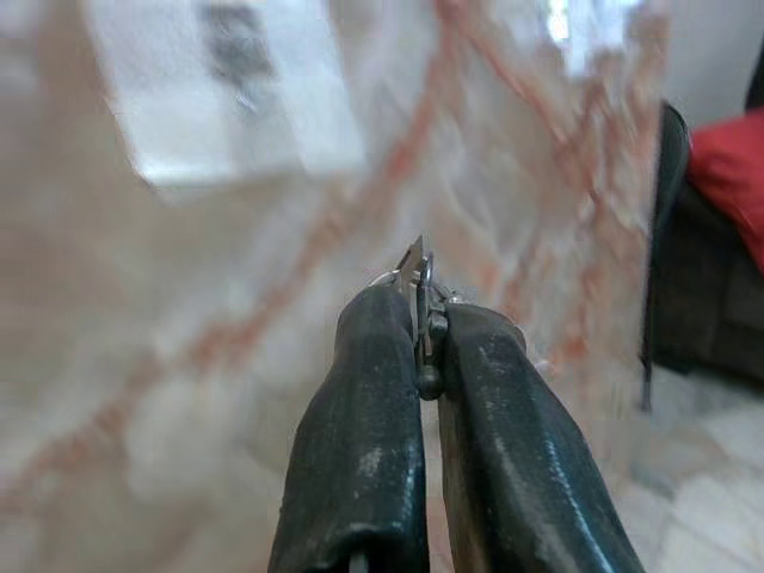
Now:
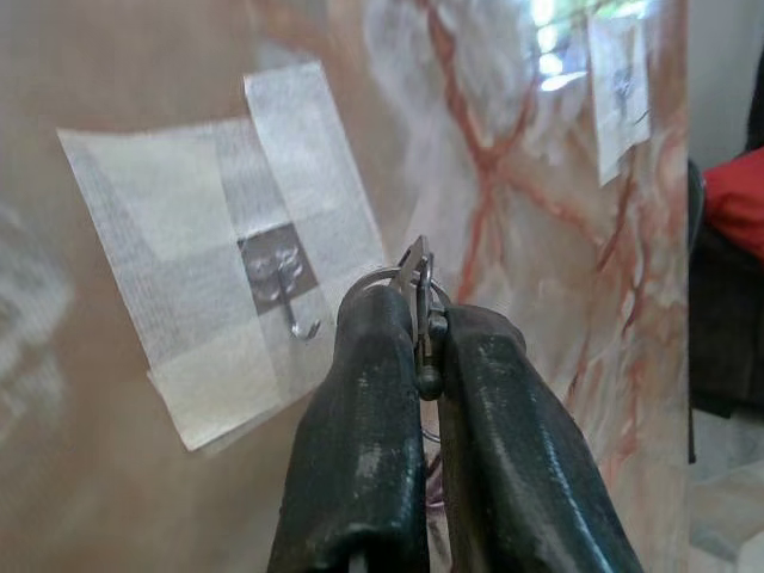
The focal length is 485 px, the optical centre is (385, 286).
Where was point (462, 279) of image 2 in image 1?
[415, 117]
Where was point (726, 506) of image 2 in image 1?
[672, 451]
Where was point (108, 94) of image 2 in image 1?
out of view
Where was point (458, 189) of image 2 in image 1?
[418, 31]
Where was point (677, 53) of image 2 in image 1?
out of view
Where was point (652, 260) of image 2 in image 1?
[616, 175]
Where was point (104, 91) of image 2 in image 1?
out of view
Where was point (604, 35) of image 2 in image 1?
out of view
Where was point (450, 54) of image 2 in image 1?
out of view
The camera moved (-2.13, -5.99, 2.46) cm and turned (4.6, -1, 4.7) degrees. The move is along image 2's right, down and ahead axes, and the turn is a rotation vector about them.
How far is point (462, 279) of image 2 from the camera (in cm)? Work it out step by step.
Match in image 1: (415, 117)
Lens distortion: small
Without the rotation = (415, 117) rotated by (-4.6, 1, -4.7) degrees = (411, 157)
Shift in y = 157 − 279 = -122 px
Pixels from centre = 157 − 286 = -129 px
Depth = (focal length × move down − pixels from centre × move ahead) ÷ shift = (485 × (-5.99) − (-129) × 2.46) ÷ (-122) = (-2905.15 − (-317.34)) ÷ (-122) = -2587.81 ÷ (-122) = 21.2 cm
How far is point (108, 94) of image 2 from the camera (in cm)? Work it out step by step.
Match in image 1: out of view, so can't triangulate
Estimated depth ≈ 11.1 cm
